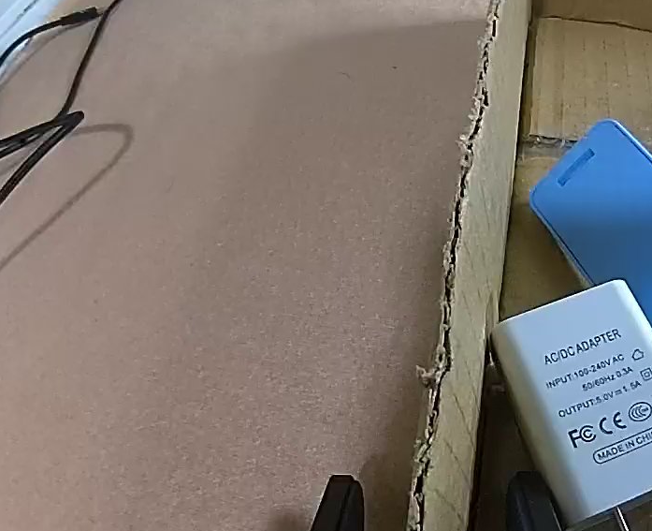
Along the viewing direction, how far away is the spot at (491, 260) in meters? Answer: about 0.131 m
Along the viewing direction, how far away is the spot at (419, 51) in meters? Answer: about 0.214 m
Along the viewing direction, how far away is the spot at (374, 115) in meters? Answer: about 0.198 m
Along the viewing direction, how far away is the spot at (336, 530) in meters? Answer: about 0.096 m
